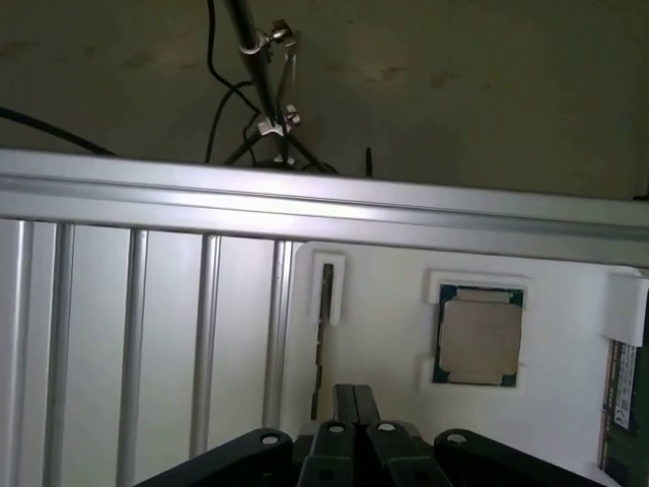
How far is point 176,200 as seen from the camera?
22.0 cm

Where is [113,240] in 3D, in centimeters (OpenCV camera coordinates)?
(-11.5, -0.4, 21.7)

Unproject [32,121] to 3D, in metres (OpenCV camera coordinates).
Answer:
(-0.256, -0.112, 0.348)

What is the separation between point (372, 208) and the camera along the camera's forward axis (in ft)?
0.738

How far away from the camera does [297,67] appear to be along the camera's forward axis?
1072 mm

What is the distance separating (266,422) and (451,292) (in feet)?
0.414

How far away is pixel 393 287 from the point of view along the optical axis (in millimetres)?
217

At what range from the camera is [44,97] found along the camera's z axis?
102.5 cm

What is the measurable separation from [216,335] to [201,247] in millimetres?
50

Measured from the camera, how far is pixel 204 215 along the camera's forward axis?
0.718 feet

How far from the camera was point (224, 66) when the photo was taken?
105.9cm

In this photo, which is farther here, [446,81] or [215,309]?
[446,81]

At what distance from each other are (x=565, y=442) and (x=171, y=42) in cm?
118.9

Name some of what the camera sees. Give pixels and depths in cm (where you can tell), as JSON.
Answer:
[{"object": "white tray", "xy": [385, 305], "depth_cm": 21.7}, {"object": "ram", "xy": [325, 325]}]

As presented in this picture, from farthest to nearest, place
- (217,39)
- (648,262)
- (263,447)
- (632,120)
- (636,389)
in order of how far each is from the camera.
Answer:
(632,120)
(217,39)
(648,262)
(636,389)
(263,447)

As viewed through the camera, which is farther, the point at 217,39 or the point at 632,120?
the point at 632,120

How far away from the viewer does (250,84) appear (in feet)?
3.423

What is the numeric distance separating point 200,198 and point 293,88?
940 mm
